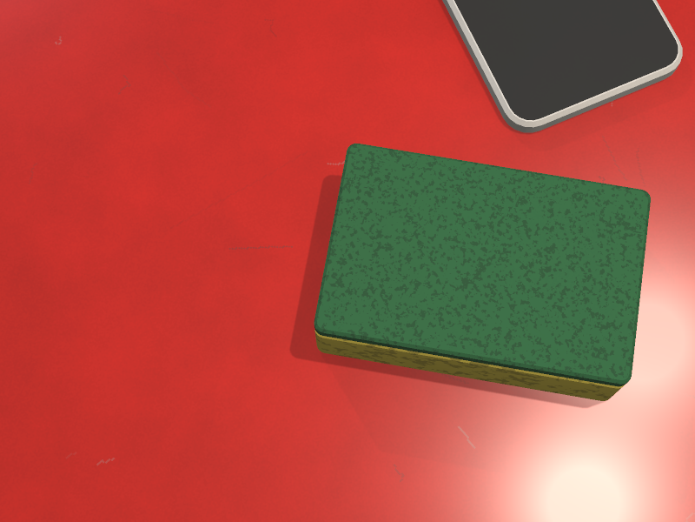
Q1. Estimate the distance from the camera to point (x=136, y=147). (in cm) Digits only.
A1. 43.0

Q2. Find the distance between the sponge at (x=484, y=272) and the camera. (in cm) Digits only.
A2. 38.2

Q3. distance from camera to point (x=475, y=133) (cm)? Digits only.
A3. 43.1

Q4. How far is the sponge at (x=484, y=272) from point (x=136, y=147) (cm)? Digits only.
A4. 13.7

Q5. Looking at this photo, what's the depth of point (x=619, y=244) (cm)? Digits only.
A5. 38.4

Q6. Tell me the distance from the viewpoint to point (x=241, y=107). (in cm) Digits only.
A6. 43.4

Q7. Checking: how far is point (x=530, y=344) from my camera right now (cm)? Digits only.
A7. 37.5

Q8. Estimate the distance from the camera to point (x=246, y=165). (in cm) Digits only.
A8. 42.8

